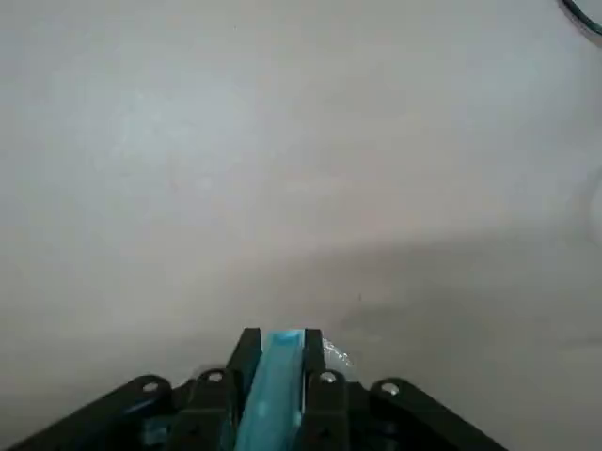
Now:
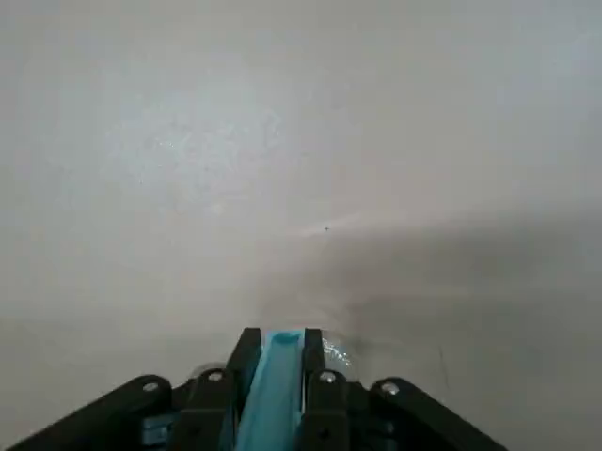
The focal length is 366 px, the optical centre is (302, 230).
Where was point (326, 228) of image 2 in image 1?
[286, 199]
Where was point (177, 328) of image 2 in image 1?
[171, 268]
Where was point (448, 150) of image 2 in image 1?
[372, 151]
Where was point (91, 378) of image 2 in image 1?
[100, 304]
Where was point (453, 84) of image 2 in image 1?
[378, 105]
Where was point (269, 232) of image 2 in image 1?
[244, 200]
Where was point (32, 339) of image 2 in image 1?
[54, 273]
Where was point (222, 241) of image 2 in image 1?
[209, 205]
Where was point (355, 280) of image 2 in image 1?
[303, 237]
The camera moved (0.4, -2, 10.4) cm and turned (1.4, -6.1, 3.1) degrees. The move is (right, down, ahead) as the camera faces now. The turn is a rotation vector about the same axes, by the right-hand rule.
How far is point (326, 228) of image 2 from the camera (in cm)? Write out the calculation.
In image 1: (286, 199)
Lens distortion: small
Corrected for the turn = (286, 199) rotated by (-1.4, 6.1, -3.1) degrees = (324, 208)
Parallax in y = 208 - 228 = -20 px
Pixels from centre = 208 - 230 = -22 px
Depth = (focal length * move down - pixels from centre * move ahead) / parallax = (366 * (-2) - (-22) * 10.4) / (-20) = (-732 - (-228.8)) / (-20) = -503.2 / (-20) = 25.2 cm
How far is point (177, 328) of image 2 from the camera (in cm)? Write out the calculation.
In image 1: (171, 268)
Lens distortion: small
Corrected for the turn = (171, 268) rotated by (-1.4, 6.1, -3.1) degrees = (216, 282)
Parallax in y = 282 - 328 = -46 px
Pixels from centre = 282 - 230 = 52 px
Depth = (focal length * move down - pixels from centre * move ahead) / parallax = (366 * (-2) - 52 * 10.4) / (-46) = (-732 - 540.8) / (-46) = -1272.8 / (-46) = 27.7 cm
